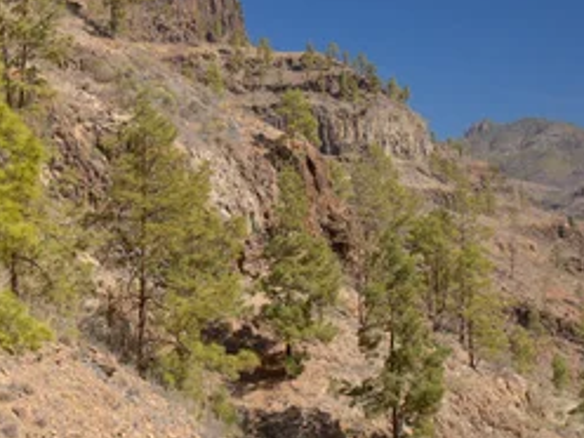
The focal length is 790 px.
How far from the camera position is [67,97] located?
132ft

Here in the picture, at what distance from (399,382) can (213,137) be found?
76.2ft

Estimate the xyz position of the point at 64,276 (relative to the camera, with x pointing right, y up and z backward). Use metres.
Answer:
(-6.57, -1.69, -22.52)

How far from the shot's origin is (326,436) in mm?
37339

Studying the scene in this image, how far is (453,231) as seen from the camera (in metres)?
60.2

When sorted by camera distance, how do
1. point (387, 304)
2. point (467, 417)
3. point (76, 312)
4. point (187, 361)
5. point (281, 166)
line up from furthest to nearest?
point (281, 166) → point (467, 417) → point (387, 304) → point (187, 361) → point (76, 312)

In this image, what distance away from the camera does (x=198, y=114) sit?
53.9m

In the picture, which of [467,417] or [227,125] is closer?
[467,417]

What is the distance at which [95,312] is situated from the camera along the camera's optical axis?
31.4 meters

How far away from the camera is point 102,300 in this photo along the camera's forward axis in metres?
32.8

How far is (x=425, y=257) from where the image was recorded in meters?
54.3

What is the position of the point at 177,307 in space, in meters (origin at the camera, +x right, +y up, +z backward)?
(-4.20, -3.19, -29.02)

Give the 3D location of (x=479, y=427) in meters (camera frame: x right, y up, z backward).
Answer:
(9.01, -10.20, -42.90)

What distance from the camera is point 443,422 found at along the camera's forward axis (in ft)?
136

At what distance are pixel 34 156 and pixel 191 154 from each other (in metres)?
35.0

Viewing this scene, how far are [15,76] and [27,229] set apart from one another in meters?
24.1

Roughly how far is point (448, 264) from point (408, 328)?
69.8ft

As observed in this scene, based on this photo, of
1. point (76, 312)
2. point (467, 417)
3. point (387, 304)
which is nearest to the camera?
point (76, 312)

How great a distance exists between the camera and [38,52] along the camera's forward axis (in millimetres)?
36062

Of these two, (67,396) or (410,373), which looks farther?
(410,373)

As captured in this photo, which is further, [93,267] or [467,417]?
[467,417]

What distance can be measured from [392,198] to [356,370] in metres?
32.5

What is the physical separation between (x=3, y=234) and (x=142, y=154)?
657 inches
